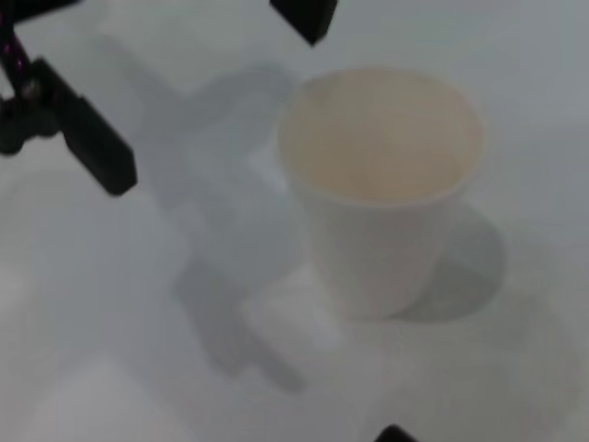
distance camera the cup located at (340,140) Somewhere near 0.266 m.
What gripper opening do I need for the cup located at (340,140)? The cup located at (340,140): about 0.065 m.
